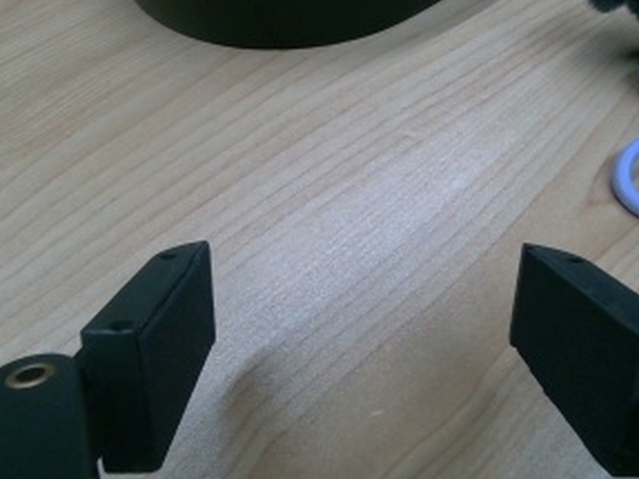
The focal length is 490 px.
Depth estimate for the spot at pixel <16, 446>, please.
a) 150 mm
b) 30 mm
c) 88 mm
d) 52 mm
d) 52 mm
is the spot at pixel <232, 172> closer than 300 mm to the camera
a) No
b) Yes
b) Yes
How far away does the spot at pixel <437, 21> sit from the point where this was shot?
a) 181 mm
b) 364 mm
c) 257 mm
a) 181 mm
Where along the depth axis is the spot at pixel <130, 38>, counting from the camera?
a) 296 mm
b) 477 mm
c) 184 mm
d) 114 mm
c) 184 mm
